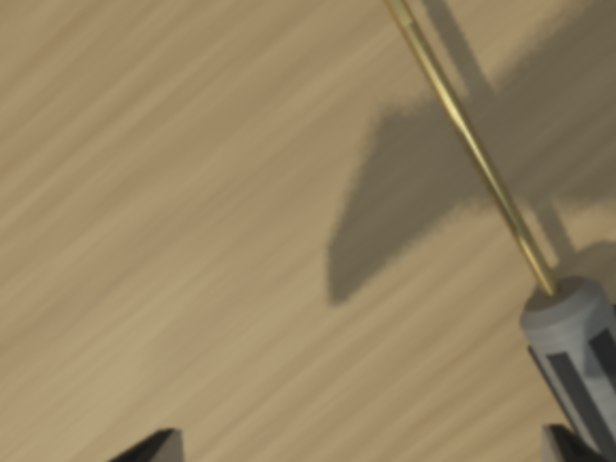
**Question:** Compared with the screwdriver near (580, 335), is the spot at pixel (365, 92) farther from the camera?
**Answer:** yep

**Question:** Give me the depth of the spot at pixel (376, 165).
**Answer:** about 15.7 centimetres

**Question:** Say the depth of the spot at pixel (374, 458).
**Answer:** about 17.1 centimetres

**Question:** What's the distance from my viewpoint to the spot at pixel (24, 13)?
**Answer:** about 16.5 centimetres

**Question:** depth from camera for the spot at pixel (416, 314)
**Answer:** about 16.2 centimetres

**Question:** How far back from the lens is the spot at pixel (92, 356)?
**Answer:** about 18.0 centimetres

